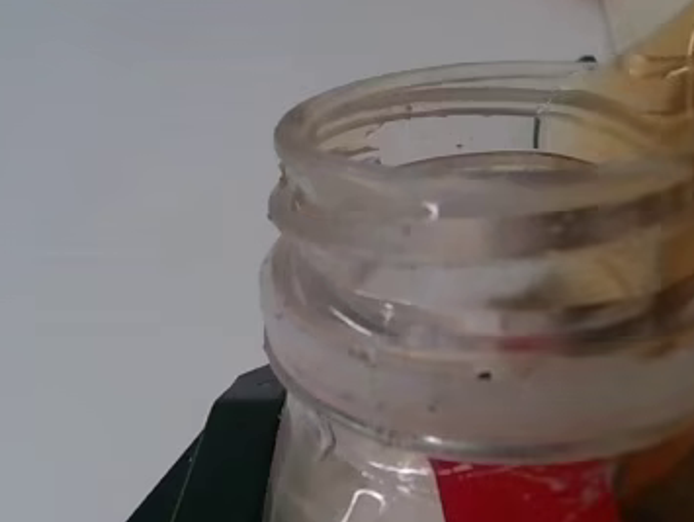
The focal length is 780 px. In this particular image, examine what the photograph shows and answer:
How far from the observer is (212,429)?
72mm

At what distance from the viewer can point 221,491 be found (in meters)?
0.067

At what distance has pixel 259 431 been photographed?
0.071 m

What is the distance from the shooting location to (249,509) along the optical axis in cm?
6.5

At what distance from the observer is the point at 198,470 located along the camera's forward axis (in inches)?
2.70

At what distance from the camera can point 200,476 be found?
2.68 inches
